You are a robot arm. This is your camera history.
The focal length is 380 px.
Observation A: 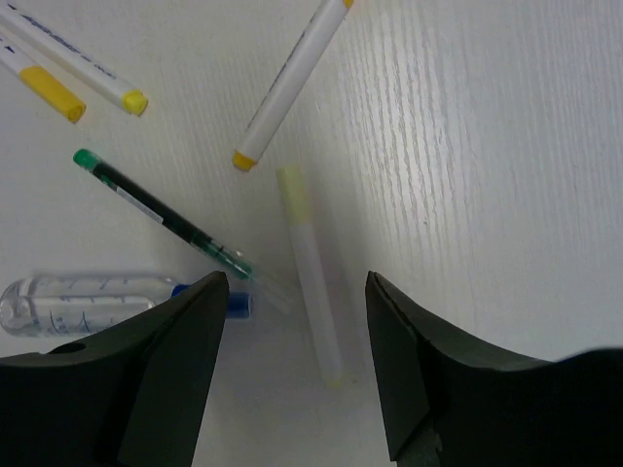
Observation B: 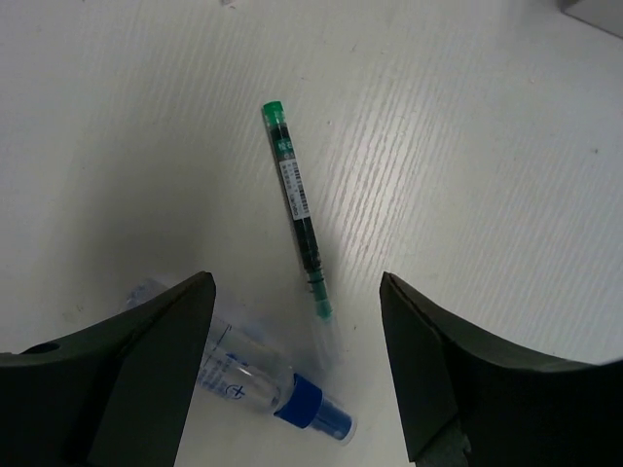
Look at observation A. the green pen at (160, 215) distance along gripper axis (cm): 6
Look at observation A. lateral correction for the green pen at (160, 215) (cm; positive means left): 7
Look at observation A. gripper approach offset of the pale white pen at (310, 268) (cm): 4
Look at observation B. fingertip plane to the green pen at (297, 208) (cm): 5
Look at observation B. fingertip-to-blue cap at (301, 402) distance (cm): 8
